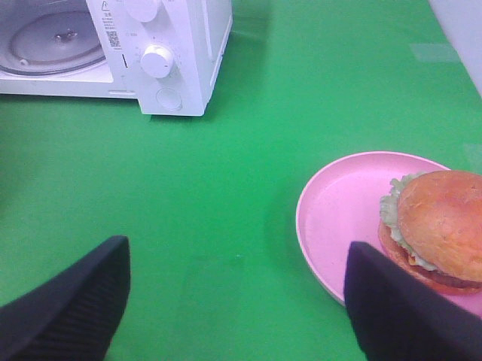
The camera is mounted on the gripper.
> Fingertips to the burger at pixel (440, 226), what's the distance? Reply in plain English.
The burger at pixel (440, 226) lies roughly 251 millimeters from the fingertips.
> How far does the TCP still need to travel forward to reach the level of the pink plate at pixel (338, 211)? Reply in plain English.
Projected onto the approach axis, the distance from the fingertips to the pink plate at pixel (338, 211) comes to 271 millimeters.
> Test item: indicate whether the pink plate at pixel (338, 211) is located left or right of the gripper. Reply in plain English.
In the photo, the pink plate at pixel (338, 211) is found to the right of the gripper.
